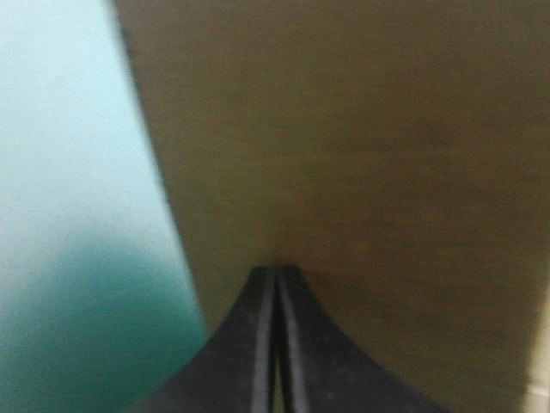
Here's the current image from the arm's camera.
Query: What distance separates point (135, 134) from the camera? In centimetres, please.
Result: 46.8 centimetres.
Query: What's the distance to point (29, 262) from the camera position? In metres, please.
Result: 0.343 metres.
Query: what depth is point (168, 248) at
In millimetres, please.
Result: 427 millimetres.
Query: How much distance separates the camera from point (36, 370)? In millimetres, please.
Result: 311 millimetres.
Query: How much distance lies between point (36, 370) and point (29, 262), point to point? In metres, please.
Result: 0.082 metres.
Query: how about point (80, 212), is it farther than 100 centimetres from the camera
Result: No.
